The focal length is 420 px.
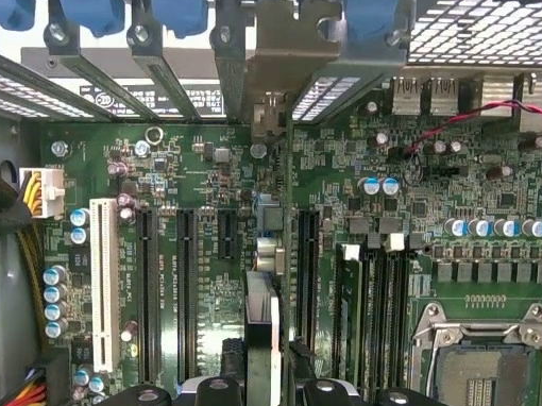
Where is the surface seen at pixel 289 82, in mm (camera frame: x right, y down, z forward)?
(5, -36, 128)

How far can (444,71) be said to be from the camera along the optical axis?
0.612ft

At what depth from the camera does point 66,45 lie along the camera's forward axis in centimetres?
10.0

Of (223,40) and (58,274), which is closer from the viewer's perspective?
(223,40)

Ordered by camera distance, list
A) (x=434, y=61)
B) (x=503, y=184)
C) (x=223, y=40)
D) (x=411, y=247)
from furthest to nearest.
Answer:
(x=503, y=184) → (x=411, y=247) → (x=434, y=61) → (x=223, y=40)

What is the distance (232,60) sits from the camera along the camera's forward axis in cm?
10.6

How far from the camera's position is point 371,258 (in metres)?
0.211

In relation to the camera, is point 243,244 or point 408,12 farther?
point 243,244

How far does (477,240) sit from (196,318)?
15.1 centimetres

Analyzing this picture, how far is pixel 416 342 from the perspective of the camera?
8.58 inches

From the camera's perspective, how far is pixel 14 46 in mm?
102

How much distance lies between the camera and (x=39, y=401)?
18.3 centimetres

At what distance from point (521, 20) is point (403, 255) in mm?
113

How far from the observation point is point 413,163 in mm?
217

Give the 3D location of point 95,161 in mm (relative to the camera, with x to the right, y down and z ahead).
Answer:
(-89, -21, 207)

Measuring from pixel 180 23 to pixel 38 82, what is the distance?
0.062 meters

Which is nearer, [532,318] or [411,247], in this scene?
[411,247]

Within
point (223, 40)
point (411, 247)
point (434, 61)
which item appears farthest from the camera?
point (411, 247)

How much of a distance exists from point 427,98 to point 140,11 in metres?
0.149

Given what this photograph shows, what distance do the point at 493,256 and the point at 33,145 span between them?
9.61 inches

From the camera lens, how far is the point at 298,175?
21.5 centimetres

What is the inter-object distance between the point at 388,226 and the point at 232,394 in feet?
0.454

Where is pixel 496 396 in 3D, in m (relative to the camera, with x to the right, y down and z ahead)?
(0.121, 0.104, 0.225)
